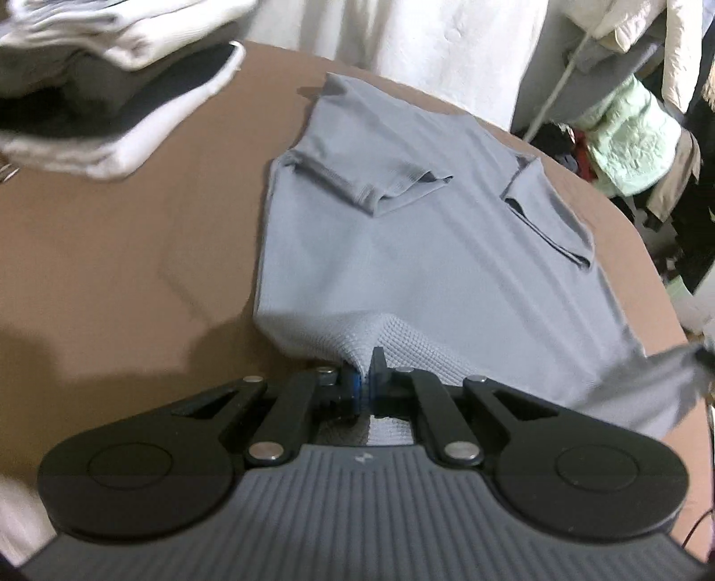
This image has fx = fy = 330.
Query: Identify whichever of point x=527, y=282 and point x=561, y=34 lies farther from the camera.
Result: Point x=561, y=34.
Query: Is point x=254, y=150 nearer than 800mm to the camera or not?
Result: Yep.
Query: What's the distance from my viewpoint to point x=491, y=270?
Result: About 363mm.
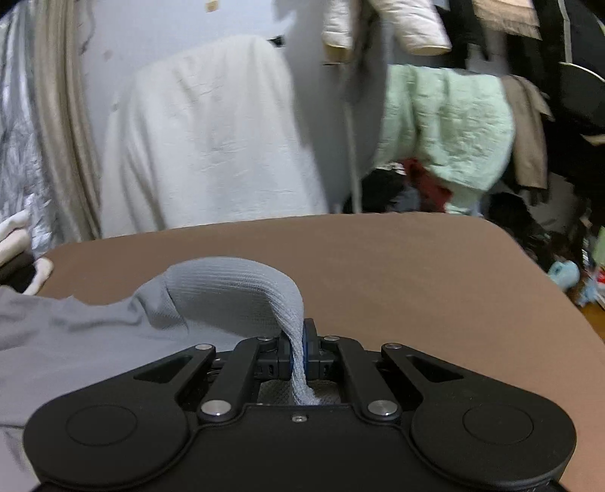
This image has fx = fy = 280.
Query: Identify whichever of point x=295, y=31 and point x=308, y=346 lies farther from the camera.
Result: Point x=295, y=31.
Query: Is point x=356, y=59 nearer than 300mm to the camera or not?
Result: Nope.
Query: What's the distance from my viewpoint to point x=368, y=117?
Result: About 781mm.
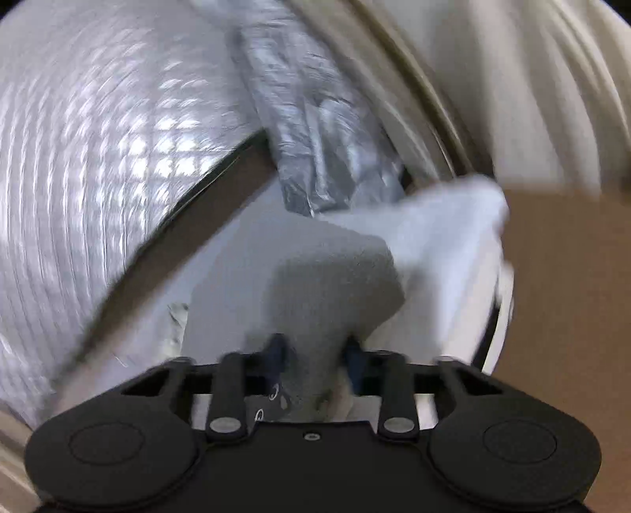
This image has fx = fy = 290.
Query: Identify whichever of point x=88, y=239 and point x=204, y=254 lies farther from the camera.
Result: Point x=204, y=254.
Query: Is point x=267, y=52 nearer than 1600mm to the camera or not?
Result: Yep.
Query: What's the distance from my viewpoint to point x=335, y=181?
Result: About 795mm.
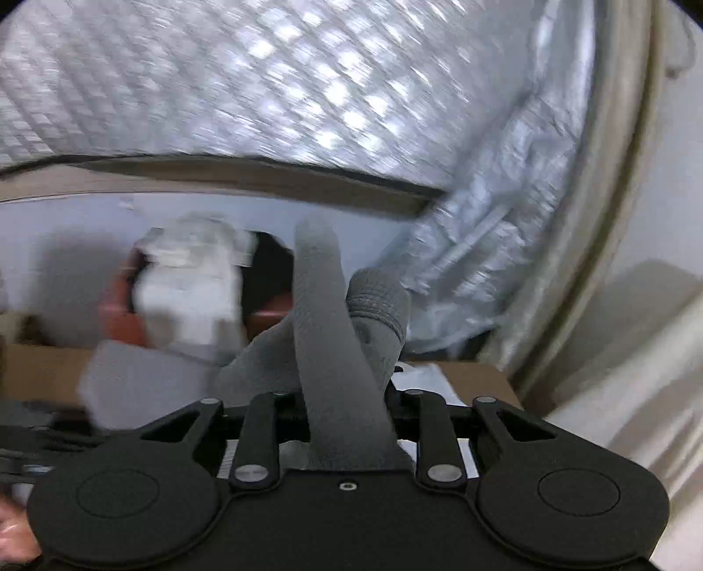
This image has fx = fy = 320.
Query: Identify whichever of point x=81, y=326 and point x=497, y=130 lies farther from the camera.
Result: Point x=81, y=326.
Query: Is point x=527, y=162 nearer than 300mm to the camera or not?
Result: Nope.
Query: What's the distance from my viewpoint to point x=609, y=319?
Result: About 822mm.
